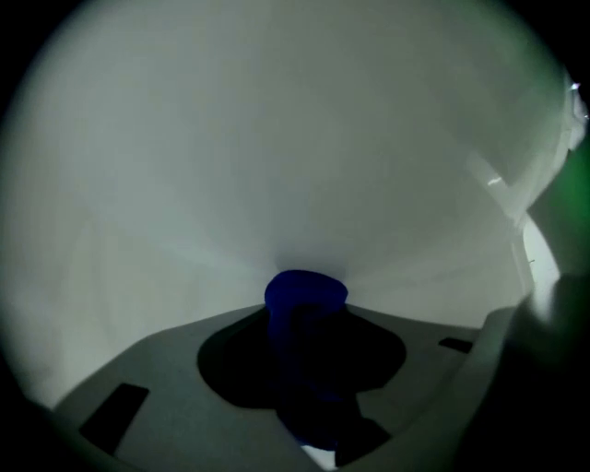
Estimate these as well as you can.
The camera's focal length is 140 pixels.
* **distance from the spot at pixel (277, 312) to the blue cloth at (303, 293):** 0.023 m
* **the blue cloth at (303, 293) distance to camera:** 0.097 m
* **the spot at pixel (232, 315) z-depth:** 0.084 m
